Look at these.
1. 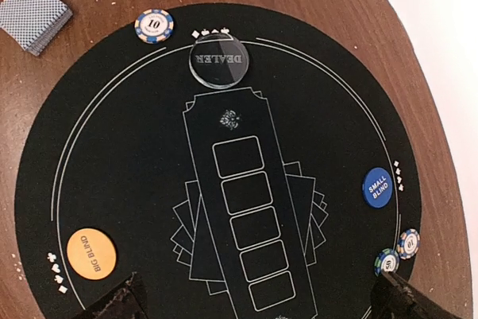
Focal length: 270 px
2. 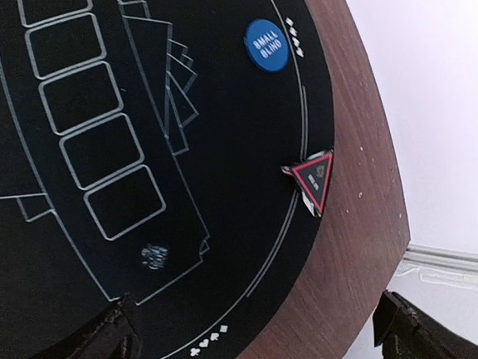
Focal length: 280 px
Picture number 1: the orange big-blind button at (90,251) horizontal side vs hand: left
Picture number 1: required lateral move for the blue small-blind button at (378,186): right
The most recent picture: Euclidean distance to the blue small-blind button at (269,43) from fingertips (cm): 21.4
